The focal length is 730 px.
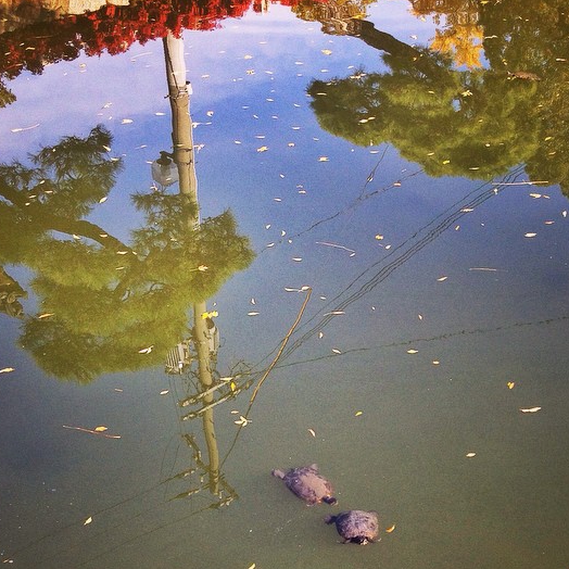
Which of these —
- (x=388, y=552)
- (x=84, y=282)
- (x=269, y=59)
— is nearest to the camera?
(x=388, y=552)

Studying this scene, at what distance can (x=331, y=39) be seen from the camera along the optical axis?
9985 millimetres

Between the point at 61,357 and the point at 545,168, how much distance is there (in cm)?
433

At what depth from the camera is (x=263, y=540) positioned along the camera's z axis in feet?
10.8

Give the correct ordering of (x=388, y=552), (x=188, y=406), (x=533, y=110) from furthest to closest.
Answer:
(x=533, y=110), (x=188, y=406), (x=388, y=552)

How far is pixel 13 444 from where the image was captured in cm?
386

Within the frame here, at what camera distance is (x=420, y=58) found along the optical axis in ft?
29.4

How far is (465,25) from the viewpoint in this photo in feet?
32.1

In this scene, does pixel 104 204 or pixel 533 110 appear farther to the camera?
pixel 533 110

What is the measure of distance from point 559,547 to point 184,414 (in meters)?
2.00

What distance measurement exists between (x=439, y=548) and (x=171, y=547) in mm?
1190

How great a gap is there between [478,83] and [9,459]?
6.37 m

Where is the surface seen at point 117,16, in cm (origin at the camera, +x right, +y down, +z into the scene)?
(-234, -376, 1039)

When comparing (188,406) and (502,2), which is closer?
(188,406)

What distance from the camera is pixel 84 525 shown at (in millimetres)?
3378

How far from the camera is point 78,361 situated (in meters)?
4.51

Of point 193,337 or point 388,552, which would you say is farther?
point 193,337

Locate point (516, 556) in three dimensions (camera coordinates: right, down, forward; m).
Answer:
(1.00, 1.18, 3.15)

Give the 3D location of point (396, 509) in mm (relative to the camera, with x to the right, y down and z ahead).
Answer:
(521, 1044, 3381)

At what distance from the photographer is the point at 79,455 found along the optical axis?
3.77 m

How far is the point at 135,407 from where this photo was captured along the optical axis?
410 cm

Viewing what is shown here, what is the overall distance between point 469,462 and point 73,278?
10.1 ft

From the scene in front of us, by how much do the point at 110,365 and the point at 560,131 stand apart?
190 inches
